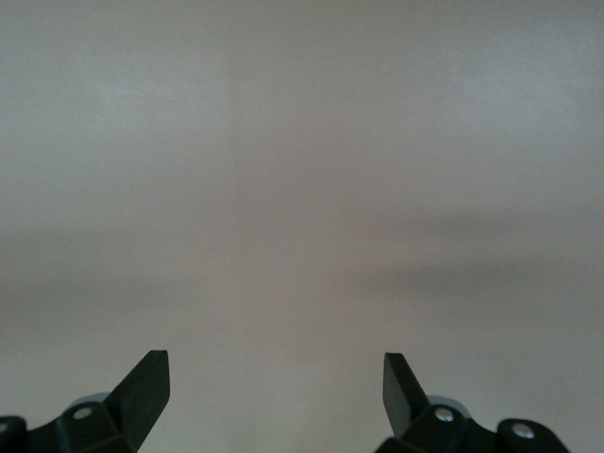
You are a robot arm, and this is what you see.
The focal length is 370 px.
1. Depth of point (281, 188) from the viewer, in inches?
Approximately 20.3 inches.
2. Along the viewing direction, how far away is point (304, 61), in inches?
About 18.8 inches from the camera.
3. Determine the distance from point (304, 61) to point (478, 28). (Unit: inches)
Somewhere around 9.0 inches.
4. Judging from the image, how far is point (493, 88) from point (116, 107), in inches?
Somewhere around 19.9 inches.
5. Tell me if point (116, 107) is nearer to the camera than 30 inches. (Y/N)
Y
